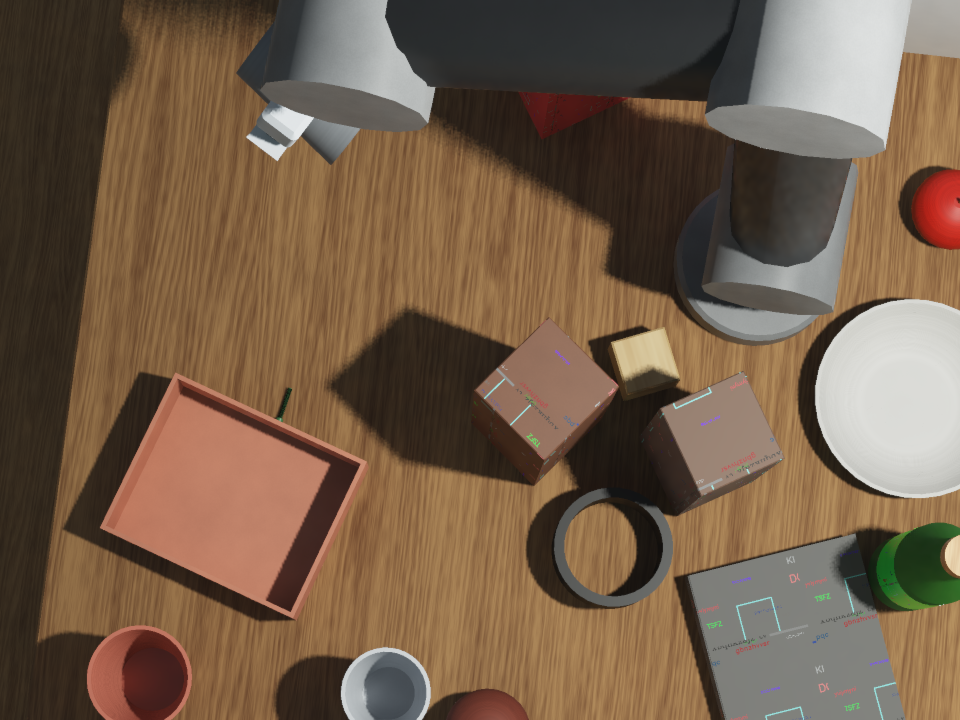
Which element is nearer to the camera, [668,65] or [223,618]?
[668,65]

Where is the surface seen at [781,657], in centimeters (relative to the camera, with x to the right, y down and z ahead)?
(23.3, 23.0, 193.5)

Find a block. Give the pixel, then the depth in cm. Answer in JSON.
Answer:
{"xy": [643, 364], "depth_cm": 194.8}

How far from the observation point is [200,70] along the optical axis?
6.627 feet

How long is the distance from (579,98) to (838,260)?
25.1 centimetres

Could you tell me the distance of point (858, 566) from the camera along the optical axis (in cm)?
194.5

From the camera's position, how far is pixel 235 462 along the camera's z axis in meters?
1.97

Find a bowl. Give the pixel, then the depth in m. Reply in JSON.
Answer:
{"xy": [895, 398], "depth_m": 1.987}

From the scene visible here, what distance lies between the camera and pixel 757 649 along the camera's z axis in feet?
6.35

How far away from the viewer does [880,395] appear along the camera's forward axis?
198.7cm

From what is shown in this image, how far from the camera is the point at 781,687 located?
6.338 feet

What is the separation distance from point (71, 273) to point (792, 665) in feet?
3.78

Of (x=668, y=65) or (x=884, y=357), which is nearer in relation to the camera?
(x=668, y=65)

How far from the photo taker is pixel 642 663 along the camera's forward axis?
6.431 feet

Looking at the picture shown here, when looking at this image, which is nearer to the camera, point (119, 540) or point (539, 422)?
point (539, 422)

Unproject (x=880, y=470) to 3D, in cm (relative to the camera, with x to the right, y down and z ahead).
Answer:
(31.4, 8.7, 196.6)

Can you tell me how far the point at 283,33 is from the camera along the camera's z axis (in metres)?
1.42

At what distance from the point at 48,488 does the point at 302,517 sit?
85.5 cm

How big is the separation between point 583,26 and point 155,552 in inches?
28.12
